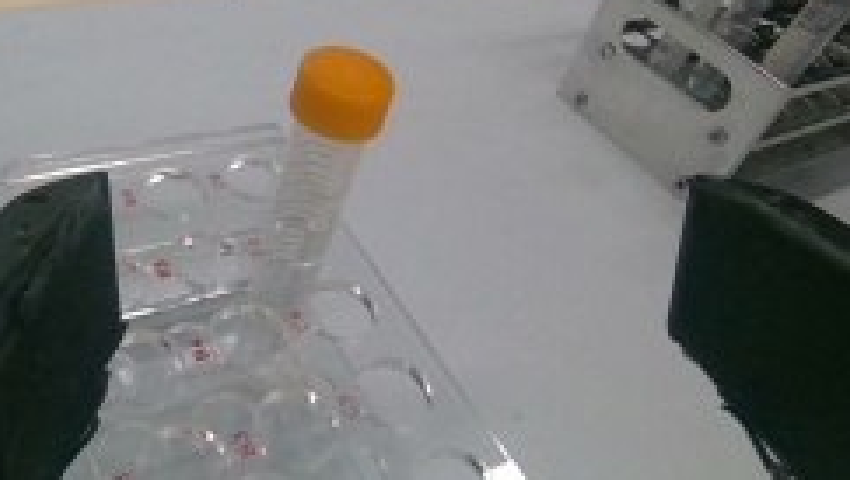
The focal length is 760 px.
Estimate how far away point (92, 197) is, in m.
0.09
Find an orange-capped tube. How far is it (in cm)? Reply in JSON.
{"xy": [341, 85], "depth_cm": 15.6}
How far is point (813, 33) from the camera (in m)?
0.32
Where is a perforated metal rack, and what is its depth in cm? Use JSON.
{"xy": [830, 127], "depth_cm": 38.6}
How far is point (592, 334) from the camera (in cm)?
29.0
